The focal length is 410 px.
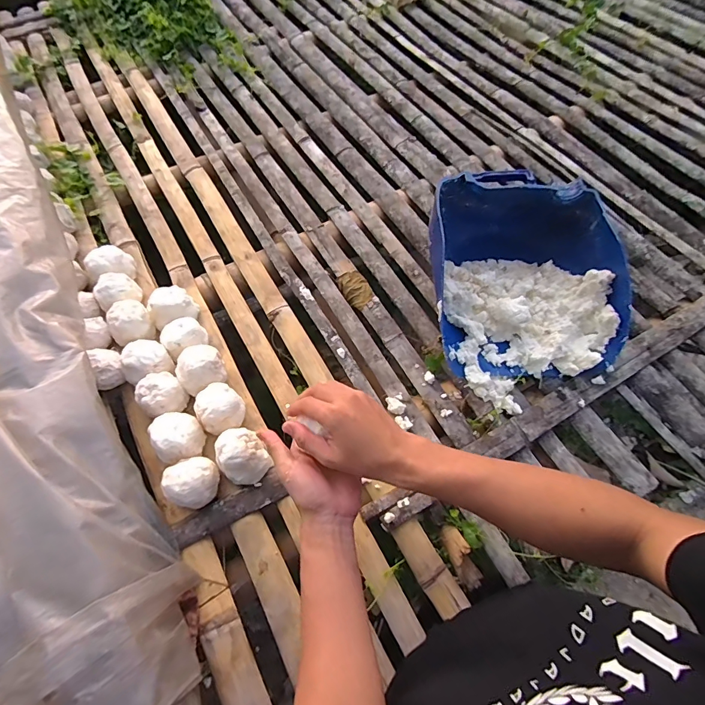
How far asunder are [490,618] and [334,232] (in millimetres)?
687

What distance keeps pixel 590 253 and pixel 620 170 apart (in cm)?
34.8

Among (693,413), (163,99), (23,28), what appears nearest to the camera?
(693,413)

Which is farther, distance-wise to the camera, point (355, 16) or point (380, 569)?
point (355, 16)

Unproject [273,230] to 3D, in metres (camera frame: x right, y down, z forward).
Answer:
(-0.162, -0.251, 0.840)

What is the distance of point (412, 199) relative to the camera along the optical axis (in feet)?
2.862

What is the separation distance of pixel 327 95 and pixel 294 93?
8.3 centimetres

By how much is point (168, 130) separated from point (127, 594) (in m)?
1.000

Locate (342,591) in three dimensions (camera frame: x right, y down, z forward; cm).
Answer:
(-1.0, 23.5, 40.1)

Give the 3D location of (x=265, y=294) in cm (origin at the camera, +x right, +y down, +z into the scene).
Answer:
(-16.2, -10.9, 76.1)

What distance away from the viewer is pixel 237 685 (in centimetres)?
48.1

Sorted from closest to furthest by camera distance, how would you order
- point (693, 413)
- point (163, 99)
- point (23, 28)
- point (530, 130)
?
point (693, 413) → point (530, 130) → point (163, 99) → point (23, 28)

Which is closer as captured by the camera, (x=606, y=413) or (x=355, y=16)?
(x=355, y=16)

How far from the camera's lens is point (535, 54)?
1100 mm

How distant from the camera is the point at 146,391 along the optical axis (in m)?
0.602

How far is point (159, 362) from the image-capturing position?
2.104 ft

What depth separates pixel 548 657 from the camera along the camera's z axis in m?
0.302

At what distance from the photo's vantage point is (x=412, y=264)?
0.785 metres

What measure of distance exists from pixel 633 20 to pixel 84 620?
1727 millimetres

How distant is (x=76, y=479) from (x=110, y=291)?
0.334 metres

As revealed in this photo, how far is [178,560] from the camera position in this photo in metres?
0.533

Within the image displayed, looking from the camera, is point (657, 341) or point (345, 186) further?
point (345, 186)

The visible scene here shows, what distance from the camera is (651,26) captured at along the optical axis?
1103 millimetres
